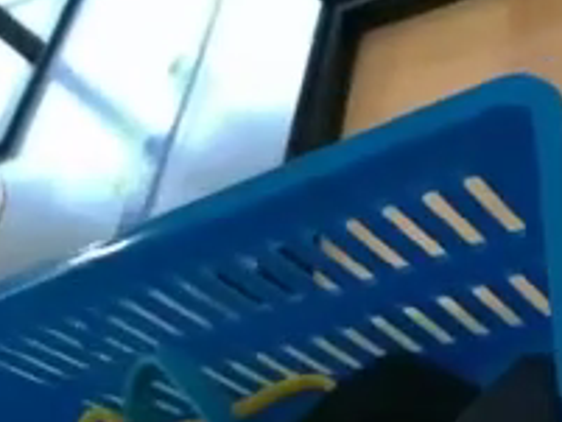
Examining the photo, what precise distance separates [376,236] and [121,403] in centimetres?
7.9

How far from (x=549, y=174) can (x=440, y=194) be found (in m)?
0.032

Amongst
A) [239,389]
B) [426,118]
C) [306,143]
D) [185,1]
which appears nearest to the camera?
[426,118]

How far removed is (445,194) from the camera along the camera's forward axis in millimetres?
146

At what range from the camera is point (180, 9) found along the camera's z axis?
2.665 meters

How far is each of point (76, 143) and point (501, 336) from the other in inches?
97.86

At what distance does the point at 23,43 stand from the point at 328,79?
2629 millimetres

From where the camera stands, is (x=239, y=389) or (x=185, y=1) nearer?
(x=239, y=389)

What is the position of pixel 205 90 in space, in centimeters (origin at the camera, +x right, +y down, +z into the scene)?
(-17.3, -29.6, 234.4)

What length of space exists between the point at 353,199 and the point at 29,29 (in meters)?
3.059

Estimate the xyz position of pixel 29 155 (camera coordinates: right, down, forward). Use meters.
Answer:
(-0.664, -0.150, 2.695)

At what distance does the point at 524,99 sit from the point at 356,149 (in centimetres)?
3.1

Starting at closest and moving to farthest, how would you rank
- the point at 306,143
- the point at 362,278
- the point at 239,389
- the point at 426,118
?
the point at 426,118 → the point at 362,278 → the point at 239,389 → the point at 306,143

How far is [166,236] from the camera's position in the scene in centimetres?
16.8

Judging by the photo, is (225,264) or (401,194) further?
(225,264)

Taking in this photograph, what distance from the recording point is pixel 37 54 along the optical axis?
116.85 inches

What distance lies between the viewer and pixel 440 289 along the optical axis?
6.28 inches

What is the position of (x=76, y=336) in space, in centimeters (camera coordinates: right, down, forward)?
(-3.9, 2.5, 19.3)

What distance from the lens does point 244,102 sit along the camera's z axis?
7.251ft

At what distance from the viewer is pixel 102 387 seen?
0.203 m

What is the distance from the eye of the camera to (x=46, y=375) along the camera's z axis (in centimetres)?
20.4

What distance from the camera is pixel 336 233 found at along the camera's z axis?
0.519 feet
